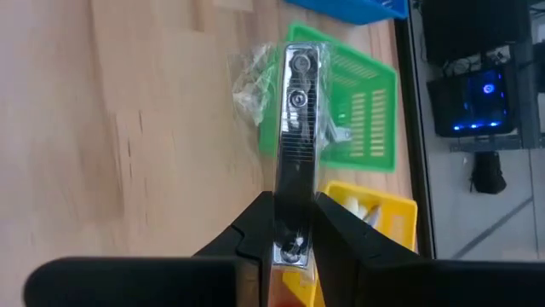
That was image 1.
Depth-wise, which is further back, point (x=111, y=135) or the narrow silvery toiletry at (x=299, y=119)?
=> point (x=111, y=135)
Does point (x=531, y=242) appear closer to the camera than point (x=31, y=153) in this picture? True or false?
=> false
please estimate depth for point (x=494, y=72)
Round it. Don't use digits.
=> one hundred eighty-eight centimetres
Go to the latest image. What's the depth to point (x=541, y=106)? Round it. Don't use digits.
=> one hundred ninety-one centimetres
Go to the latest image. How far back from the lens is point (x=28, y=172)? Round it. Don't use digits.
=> seventeen centimetres
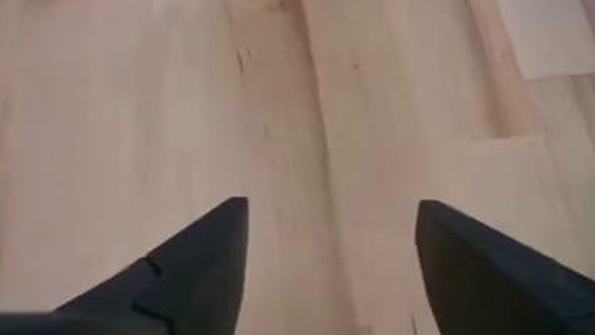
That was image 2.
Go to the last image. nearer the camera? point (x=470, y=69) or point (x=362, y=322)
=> point (x=362, y=322)
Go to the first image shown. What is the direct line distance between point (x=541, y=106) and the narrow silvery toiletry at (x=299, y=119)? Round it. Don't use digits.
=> two hundred sixty-three centimetres
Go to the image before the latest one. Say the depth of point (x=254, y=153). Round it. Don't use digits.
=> twenty-six centimetres
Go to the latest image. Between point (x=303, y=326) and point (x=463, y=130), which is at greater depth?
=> point (x=463, y=130)
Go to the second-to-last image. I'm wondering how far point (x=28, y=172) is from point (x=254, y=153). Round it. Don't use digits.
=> sixteen centimetres
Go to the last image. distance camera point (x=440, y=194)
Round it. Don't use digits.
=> twenty centimetres
